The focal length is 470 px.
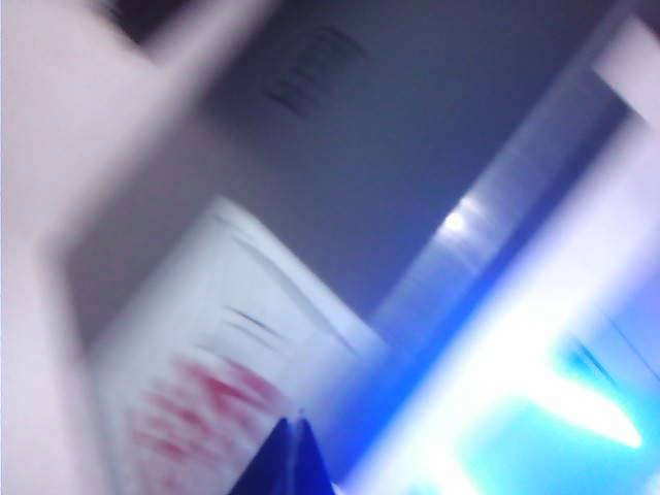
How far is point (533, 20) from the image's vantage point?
30.0 centimetres

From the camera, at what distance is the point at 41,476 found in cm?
29.1

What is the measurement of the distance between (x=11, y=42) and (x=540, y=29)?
0.322 metres

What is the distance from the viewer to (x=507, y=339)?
31.5 centimetres

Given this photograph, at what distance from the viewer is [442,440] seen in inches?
12.38

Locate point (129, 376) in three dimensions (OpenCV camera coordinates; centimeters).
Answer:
(-12.7, 7.8, 28.5)

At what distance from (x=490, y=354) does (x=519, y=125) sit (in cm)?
15.1

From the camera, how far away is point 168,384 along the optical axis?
0.288 metres

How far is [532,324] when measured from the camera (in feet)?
1.041

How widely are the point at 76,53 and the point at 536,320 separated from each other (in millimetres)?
334

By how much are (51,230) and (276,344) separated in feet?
0.497

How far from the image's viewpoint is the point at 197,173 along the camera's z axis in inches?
10.91

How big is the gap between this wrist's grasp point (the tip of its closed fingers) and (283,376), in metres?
0.207

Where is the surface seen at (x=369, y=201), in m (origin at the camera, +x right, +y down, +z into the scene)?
(0.019, -0.030, 0.293)

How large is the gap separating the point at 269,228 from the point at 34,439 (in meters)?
0.195

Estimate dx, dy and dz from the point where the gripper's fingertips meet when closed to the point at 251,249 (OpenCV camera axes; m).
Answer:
(-0.044, -0.038, 0.190)

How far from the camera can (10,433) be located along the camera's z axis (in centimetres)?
28.7

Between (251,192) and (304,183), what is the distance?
0.033 metres

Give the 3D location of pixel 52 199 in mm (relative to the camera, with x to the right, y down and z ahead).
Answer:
(-171, -29, 281)

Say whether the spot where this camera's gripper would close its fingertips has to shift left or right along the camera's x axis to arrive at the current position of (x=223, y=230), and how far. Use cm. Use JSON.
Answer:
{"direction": "left", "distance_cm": 6.0}

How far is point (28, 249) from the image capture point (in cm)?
28.1

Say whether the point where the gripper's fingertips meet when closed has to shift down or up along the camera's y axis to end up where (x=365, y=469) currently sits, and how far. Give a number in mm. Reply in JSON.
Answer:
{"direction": "down", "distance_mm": 107}
